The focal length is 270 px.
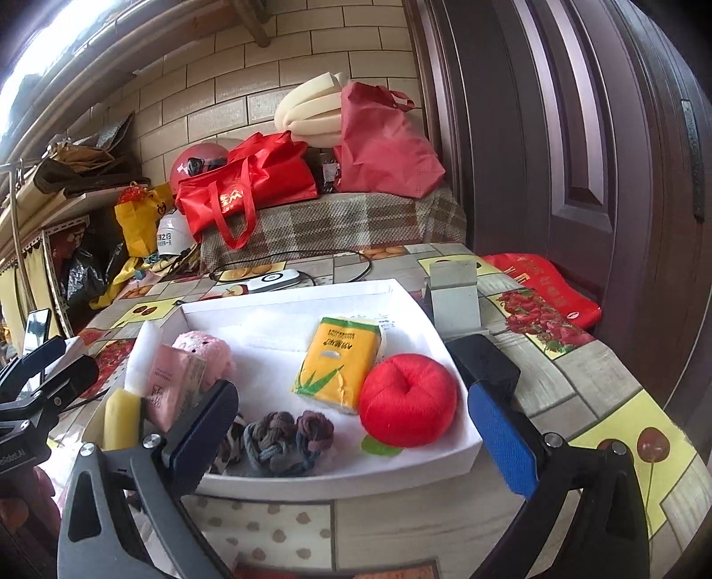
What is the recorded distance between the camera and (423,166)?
0.56 meters

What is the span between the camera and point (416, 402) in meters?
0.15

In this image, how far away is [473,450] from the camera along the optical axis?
12.4 centimetres

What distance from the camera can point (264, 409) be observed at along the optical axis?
0.21 meters

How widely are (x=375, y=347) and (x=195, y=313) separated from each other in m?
0.26

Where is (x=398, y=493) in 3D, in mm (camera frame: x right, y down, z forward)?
(28, 117, 136)

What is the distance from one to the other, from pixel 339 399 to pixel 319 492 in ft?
0.23

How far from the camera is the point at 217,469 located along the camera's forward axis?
14.4cm

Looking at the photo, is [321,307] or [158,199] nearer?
[321,307]

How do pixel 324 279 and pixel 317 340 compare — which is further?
pixel 324 279

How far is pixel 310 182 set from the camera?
66.9cm

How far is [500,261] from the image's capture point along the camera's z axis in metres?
0.63

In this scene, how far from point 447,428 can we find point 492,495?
0.06 metres

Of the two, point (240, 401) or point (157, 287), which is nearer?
point (240, 401)

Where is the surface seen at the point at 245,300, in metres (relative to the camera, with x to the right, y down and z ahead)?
(-0.135, -0.002, 0.328)

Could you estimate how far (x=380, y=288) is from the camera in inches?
13.18

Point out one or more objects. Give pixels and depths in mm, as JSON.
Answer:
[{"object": "counter", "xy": [579, 383], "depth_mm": 171}, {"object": "yellow tissue pack", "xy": [341, 361], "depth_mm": 202}, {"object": "pink plush toy", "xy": [207, 352], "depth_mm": 224}, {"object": "round red plush apple", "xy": [407, 401], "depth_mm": 152}, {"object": "shallow box", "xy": [463, 450], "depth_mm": 122}]

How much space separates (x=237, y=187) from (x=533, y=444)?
72.2 cm
